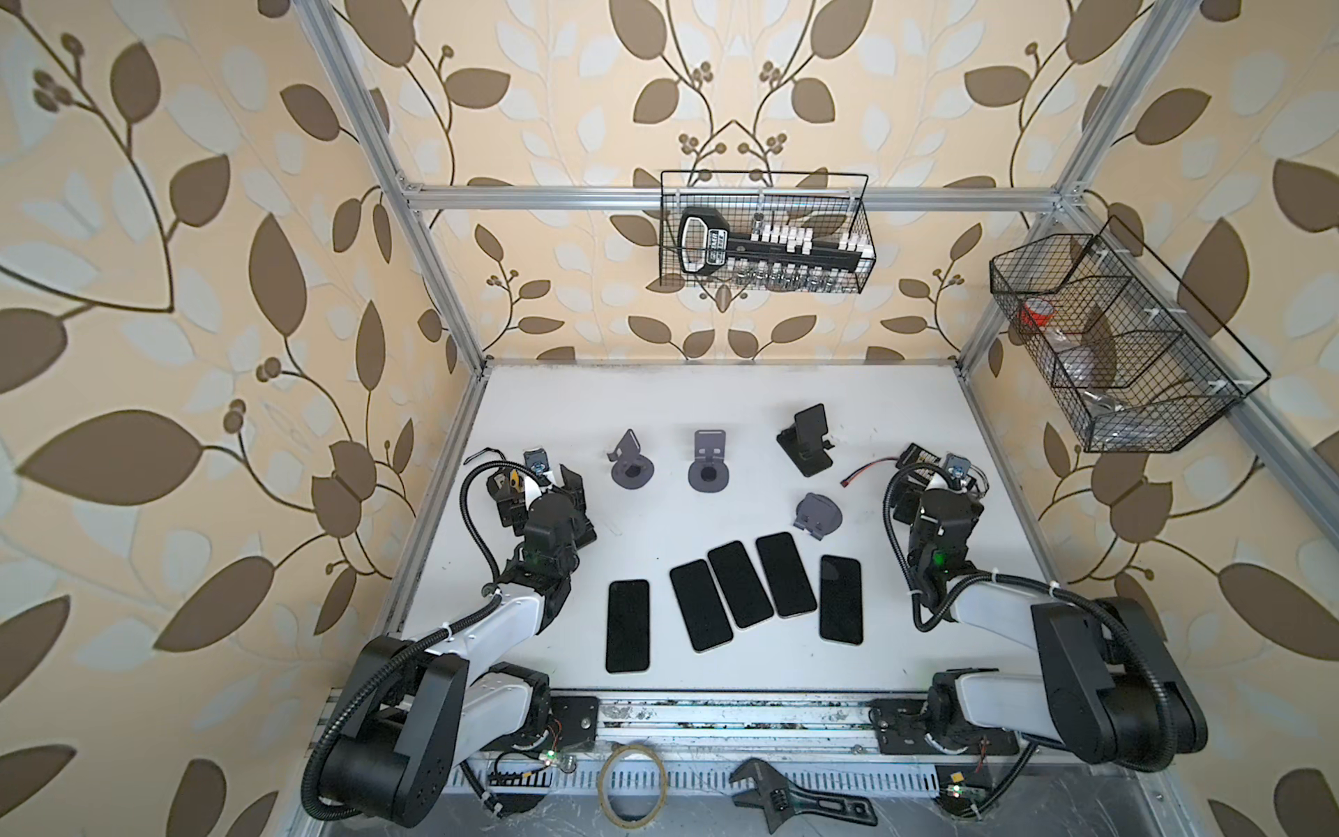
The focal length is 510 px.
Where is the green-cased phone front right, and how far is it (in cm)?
(628, 602), 87.0 cm
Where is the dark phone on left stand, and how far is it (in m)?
(706, 618), 0.852 m
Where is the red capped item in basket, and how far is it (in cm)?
(1036, 312), 89.1 cm
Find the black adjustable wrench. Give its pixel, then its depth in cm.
(773, 794), 69.2 cm
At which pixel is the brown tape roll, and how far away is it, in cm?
(602, 782), 67.4 cm
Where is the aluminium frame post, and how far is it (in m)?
(341, 56), 0.767 m
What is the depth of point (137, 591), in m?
0.52
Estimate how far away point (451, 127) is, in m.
0.86
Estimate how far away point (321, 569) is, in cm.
77.2
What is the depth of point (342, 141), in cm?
81.4
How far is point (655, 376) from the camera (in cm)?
122.0
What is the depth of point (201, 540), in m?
0.58
